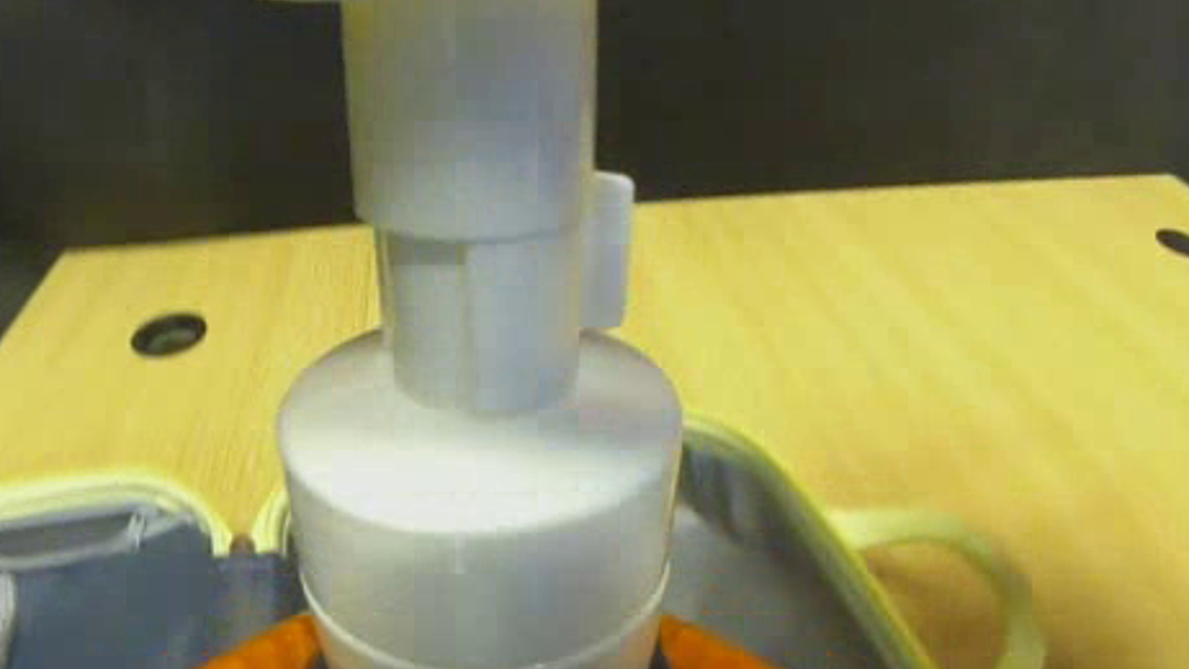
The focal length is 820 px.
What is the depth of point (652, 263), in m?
0.605
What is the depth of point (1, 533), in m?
0.321
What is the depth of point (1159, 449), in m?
0.387
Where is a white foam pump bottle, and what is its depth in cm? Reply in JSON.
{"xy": [479, 428], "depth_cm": 8.5}
